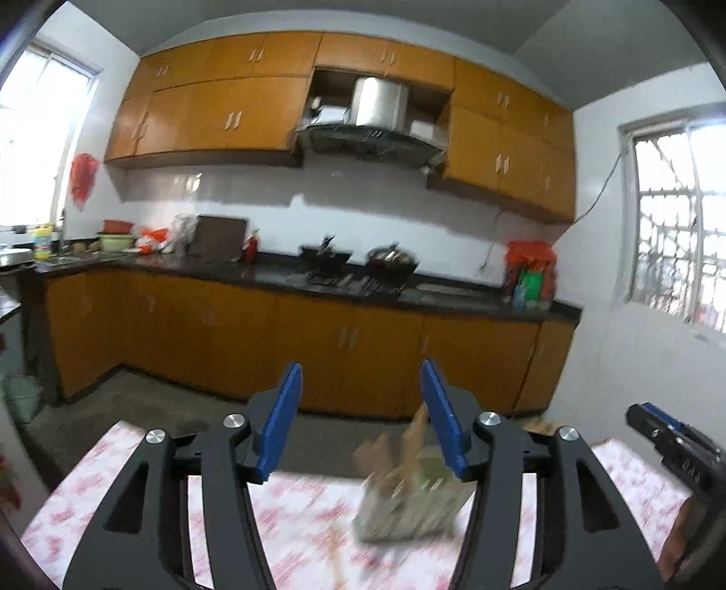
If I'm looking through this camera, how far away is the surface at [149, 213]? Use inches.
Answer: It's 68.4 in away.
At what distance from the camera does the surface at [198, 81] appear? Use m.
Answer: It's about 1.243 m away.
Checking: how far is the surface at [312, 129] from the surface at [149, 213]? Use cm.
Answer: ~153.9 cm
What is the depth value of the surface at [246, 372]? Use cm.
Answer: Roughly 142.2 cm from the viewpoint.
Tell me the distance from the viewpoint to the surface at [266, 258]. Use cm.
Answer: I'd estimate 186.4 cm.
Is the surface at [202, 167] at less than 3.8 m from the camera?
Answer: Yes
